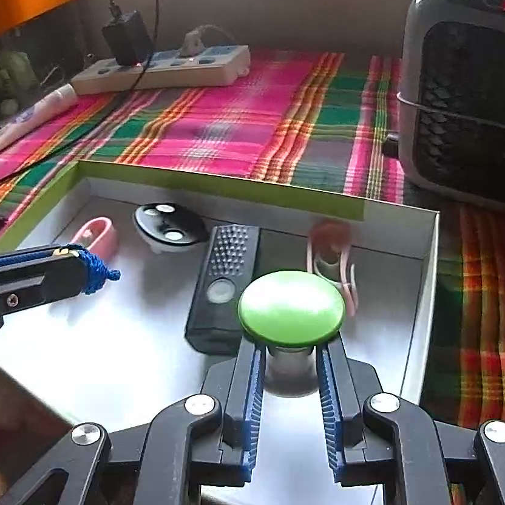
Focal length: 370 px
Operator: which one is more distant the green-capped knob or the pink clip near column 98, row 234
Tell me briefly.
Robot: The pink clip lies farther out.
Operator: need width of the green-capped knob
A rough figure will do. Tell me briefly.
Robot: It's about 3 cm across.
